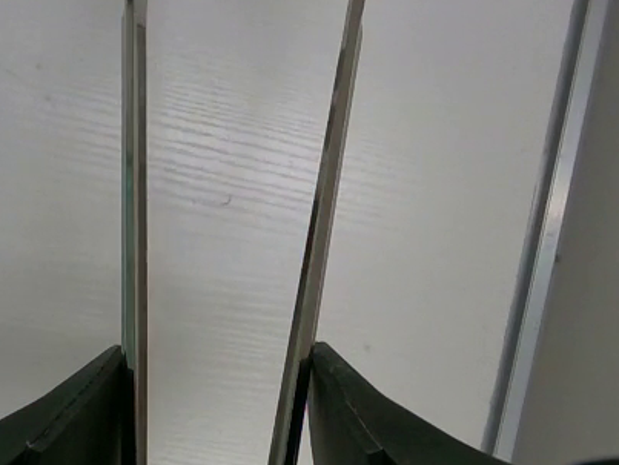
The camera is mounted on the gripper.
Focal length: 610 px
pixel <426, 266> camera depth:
28 centimetres
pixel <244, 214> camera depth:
26 centimetres
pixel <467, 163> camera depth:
28 centimetres
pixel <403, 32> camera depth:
28 centimetres
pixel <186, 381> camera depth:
26 centimetres
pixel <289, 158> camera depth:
27 centimetres
